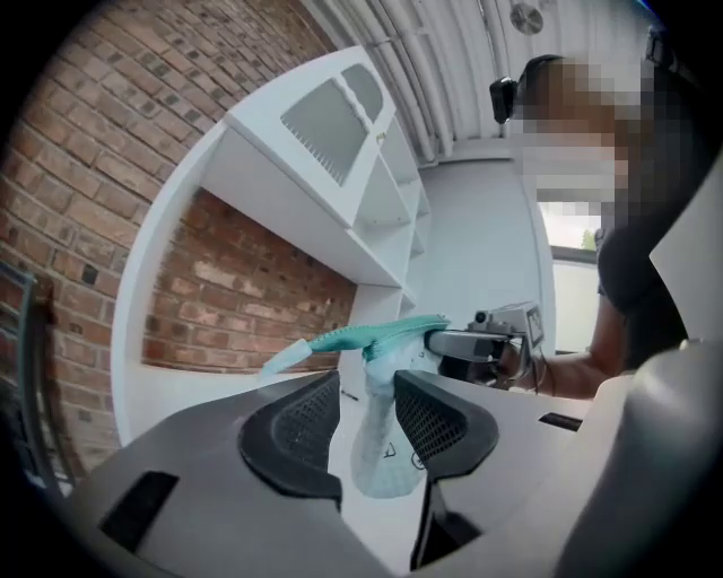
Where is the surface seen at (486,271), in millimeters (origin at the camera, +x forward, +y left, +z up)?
(939, -741, 102)

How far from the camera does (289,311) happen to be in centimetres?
61.5

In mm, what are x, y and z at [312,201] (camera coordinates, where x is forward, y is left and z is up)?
(297, 103, 164)

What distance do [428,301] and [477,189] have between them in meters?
1.060

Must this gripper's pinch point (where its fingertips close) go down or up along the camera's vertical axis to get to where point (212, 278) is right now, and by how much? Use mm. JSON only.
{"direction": "up", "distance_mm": 80}

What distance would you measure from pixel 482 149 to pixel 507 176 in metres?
0.355

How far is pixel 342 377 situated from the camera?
2.325 feet

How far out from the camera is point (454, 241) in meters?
1.087

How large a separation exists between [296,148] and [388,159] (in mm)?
730

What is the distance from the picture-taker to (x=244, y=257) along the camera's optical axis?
45.4 cm

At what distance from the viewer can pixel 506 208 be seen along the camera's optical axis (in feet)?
3.286

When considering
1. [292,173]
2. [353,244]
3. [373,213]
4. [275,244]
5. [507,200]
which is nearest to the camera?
[292,173]

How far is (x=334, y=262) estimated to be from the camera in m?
0.607

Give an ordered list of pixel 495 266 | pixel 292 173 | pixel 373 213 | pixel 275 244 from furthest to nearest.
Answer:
pixel 495 266
pixel 373 213
pixel 275 244
pixel 292 173

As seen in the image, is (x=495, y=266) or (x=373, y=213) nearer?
(x=373, y=213)

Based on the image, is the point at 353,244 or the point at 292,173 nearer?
the point at 292,173

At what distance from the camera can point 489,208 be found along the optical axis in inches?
41.69

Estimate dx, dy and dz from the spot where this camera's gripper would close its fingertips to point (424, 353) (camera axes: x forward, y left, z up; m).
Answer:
(0.061, -0.053, -0.017)

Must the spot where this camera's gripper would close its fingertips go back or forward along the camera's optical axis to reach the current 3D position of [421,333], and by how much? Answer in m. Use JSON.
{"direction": "forward", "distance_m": 0.060}

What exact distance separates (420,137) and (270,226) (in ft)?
4.532

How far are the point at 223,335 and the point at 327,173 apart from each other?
515 millimetres

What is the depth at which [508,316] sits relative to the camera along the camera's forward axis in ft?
0.632

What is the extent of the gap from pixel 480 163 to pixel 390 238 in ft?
4.634

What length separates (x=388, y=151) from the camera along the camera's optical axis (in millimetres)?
718

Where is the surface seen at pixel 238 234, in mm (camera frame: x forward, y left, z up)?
(428, 379, 160)

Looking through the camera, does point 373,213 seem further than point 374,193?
Yes

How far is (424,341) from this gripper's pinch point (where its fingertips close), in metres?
0.085
